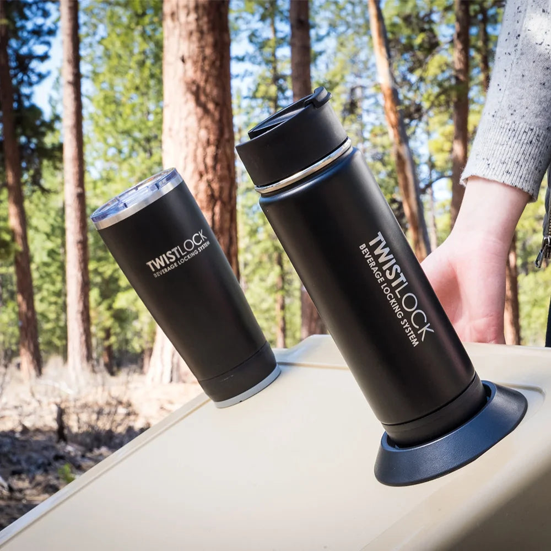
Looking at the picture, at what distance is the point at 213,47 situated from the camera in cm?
411

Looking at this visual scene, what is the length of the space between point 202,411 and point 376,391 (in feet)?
1.75

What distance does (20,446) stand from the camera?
15.2ft

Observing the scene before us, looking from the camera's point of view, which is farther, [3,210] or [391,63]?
[3,210]

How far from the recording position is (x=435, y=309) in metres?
0.65

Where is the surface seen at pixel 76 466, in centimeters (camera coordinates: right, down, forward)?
(-125, 120, 404)

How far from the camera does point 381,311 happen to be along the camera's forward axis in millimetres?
608

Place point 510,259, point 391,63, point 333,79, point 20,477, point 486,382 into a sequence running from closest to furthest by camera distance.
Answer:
point 486,382 < point 20,477 < point 391,63 < point 510,259 < point 333,79

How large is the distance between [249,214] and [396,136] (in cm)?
895

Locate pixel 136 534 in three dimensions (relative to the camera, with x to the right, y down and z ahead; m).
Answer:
(-0.17, 0.31, 0.77)

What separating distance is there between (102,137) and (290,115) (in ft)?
52.7

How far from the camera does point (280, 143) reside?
22.4 inches

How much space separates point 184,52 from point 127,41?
379 inches

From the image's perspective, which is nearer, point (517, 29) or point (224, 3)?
point (517, 29)

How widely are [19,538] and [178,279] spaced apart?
428mm

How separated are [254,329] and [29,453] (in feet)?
12.8

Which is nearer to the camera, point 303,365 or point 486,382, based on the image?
point 486,382

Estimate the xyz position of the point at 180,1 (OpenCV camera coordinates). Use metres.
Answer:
(-0.60, -1.72, 4.05)

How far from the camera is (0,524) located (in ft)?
10.3

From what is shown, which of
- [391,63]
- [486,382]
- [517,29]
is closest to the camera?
[486,382]

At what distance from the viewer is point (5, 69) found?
13375 mm

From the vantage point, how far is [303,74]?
9.64 m

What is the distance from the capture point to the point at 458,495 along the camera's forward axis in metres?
0.58
